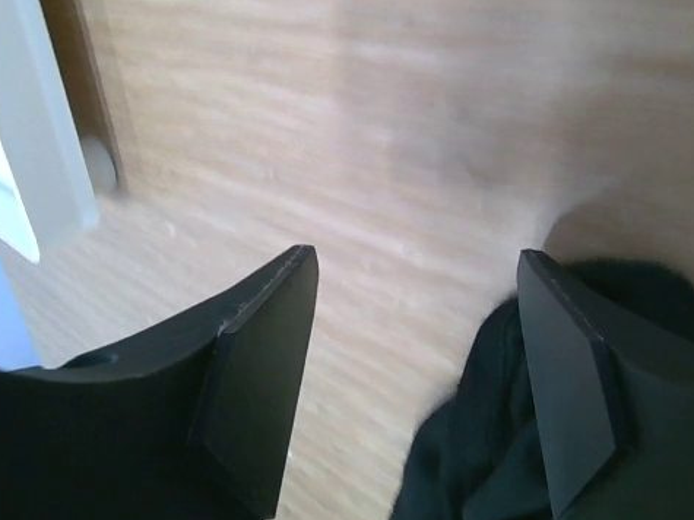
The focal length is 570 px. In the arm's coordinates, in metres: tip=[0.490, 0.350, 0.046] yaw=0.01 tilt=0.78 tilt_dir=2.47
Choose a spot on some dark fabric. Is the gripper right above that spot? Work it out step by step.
Dark fabric: at (472, 476)
Going straight down, the gripper lands at: (459, 224)
Gap right in the image ≈ 0.016 m
Gap up in the image ≈ -0.079 m
Image right, in the arm's axes = (cos(yaw), sin(yaw)) = (cos(0.01), sin(0.01)) = (1.000, 0.010)
Image up, in the arm's axes = (-sin(yaw), cos(yaw)) = (-0.010, 1.000)
Move = gap right · image right + gap up · image up = 0.016 · (1.000, 0.010) + (-0.079) · (-0.010, 1.000) = (0.017, -0.079) m
New position = tip + move = (0.490, 0.350) + (0.017, -0.079) = (0.507, 0.271) m
Length of the move = √(0.017² + (-0.079)²) = 0.081 m
Lined up (within 0.02 m)? 0.081 ≥ 0.02, so no
